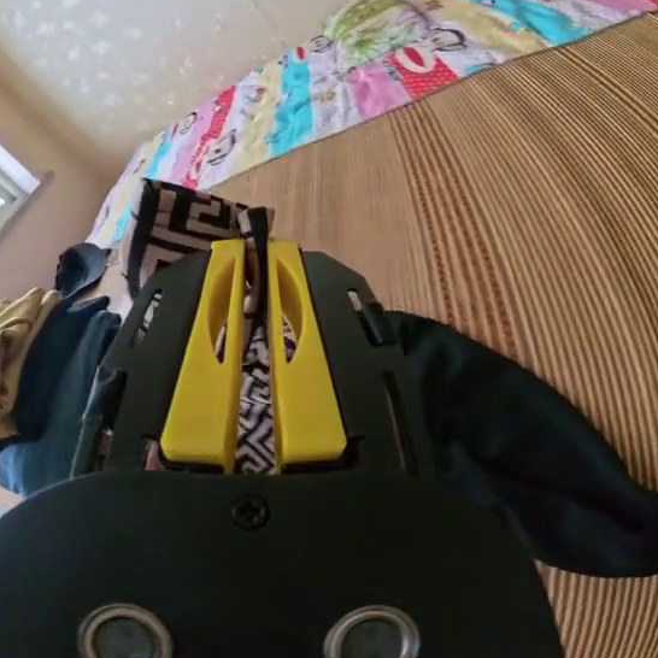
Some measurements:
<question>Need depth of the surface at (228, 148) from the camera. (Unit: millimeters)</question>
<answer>975</answer>
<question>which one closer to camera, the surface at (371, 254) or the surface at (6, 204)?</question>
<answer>surface at (371, 254)</answer>
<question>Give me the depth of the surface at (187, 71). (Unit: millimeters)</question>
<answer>1271</answer>
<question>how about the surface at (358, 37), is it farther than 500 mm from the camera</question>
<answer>yes</answer>
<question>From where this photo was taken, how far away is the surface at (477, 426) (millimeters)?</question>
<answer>332</answer>
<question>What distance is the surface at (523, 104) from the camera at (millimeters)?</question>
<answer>495</answer>
